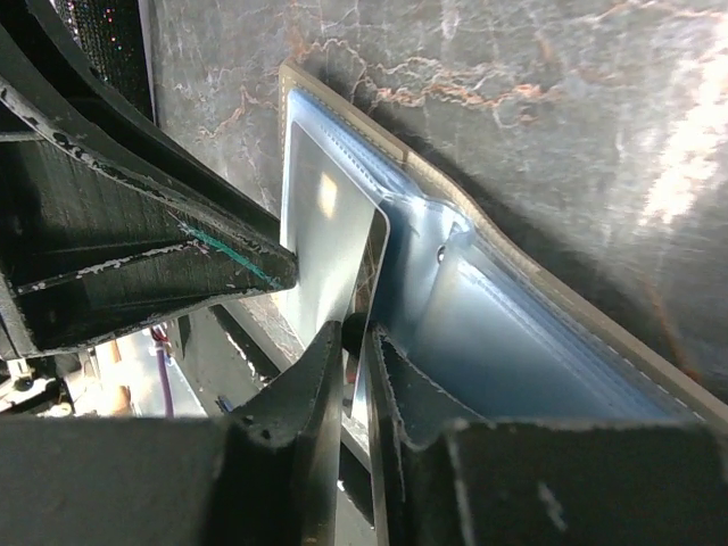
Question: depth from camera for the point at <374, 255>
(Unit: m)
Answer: 0.124 m.

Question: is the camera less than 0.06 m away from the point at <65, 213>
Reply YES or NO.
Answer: NO.

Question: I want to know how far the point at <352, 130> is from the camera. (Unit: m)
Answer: 0.131 m.

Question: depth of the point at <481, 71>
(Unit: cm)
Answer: 10.0 cm.

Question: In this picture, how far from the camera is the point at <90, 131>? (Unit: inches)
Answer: 4.8 in.

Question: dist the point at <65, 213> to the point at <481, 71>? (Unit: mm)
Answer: 111 mm.

